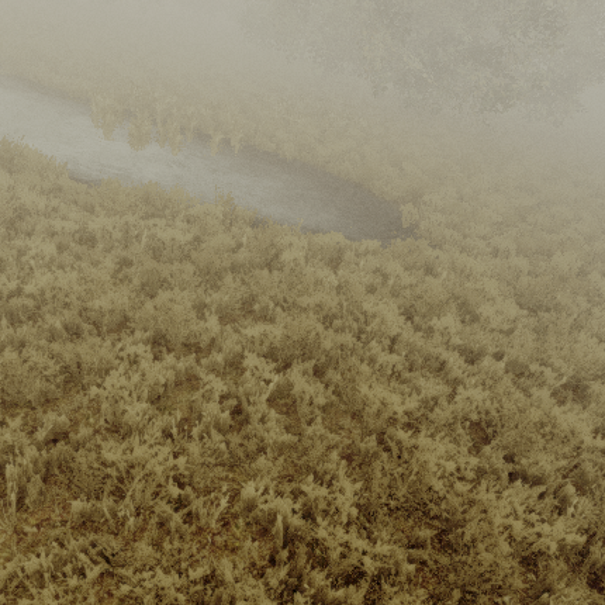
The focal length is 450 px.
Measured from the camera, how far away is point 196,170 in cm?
1103

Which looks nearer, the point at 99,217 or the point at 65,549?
the point at 65,549

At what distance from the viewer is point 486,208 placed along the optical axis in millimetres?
12272

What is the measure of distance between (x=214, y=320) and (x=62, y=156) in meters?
7.10

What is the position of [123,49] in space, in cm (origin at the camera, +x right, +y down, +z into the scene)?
(-809, -1137, 1946)

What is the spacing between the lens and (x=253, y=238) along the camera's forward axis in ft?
24.4

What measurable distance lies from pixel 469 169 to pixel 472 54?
7.41 meters

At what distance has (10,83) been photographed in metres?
13.4

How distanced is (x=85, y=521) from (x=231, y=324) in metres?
3.07

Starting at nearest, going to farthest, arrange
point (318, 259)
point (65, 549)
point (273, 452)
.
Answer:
point (65, 549) → point (273, 452) → point (318, 259)

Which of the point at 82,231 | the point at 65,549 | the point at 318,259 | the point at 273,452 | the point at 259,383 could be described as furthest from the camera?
the point at 318,259

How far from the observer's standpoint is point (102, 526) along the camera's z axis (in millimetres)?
3676

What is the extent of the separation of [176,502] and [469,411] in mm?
3532

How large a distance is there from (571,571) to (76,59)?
2020 cm

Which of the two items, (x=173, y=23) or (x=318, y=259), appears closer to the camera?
(x=318, y=259)

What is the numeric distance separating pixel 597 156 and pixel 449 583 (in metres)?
29.5

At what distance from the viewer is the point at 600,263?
1096cm

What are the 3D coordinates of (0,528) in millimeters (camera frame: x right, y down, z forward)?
(-2268, 1690, 3292)

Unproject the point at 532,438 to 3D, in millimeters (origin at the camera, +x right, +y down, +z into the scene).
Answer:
(2547, 1507, 5237)

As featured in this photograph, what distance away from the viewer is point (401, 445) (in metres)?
4.68

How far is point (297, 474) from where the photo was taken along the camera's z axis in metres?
4.58

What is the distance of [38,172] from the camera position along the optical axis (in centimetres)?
785
